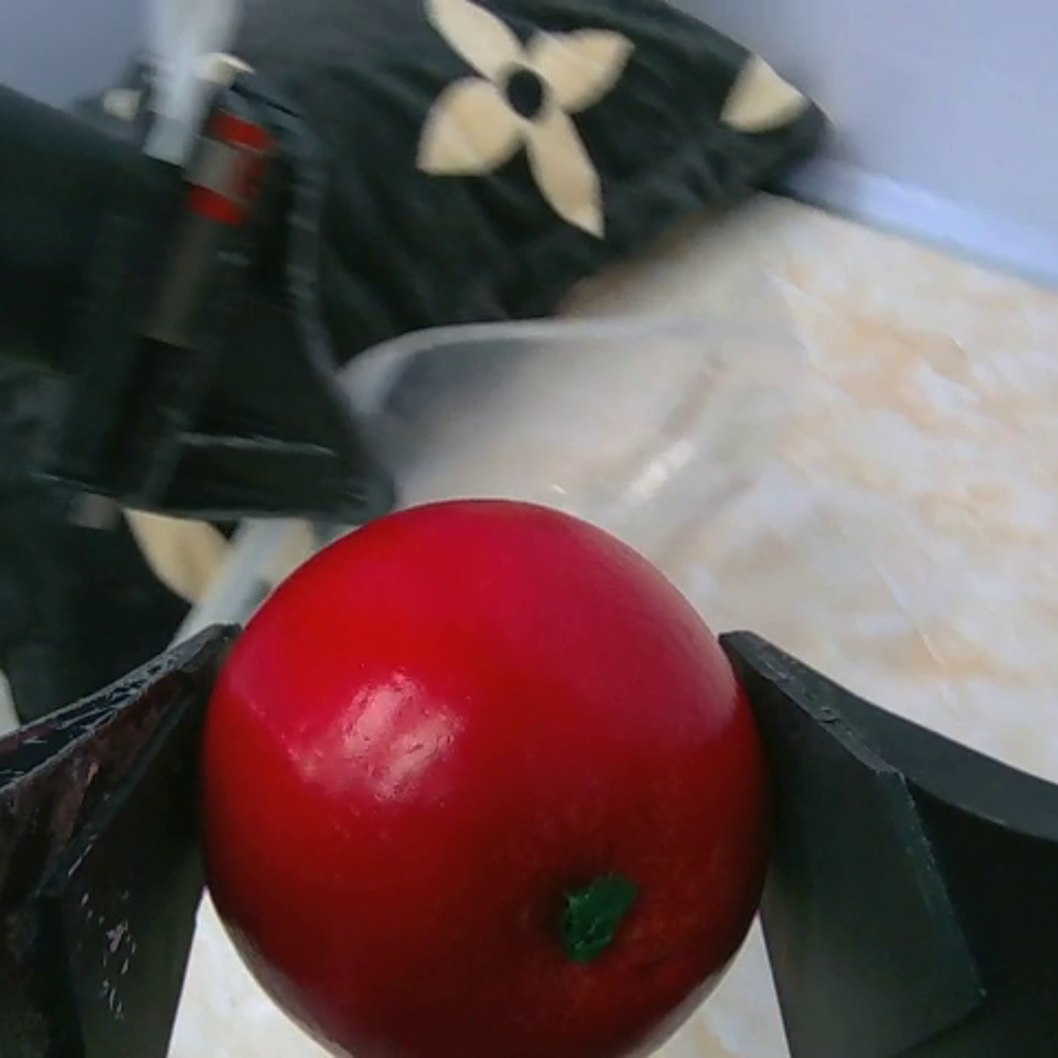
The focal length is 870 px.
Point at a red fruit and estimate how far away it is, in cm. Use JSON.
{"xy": [488, 792], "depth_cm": 8.8}
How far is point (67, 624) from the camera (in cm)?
40.4
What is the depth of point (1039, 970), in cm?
6.5
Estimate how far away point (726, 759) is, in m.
0.100
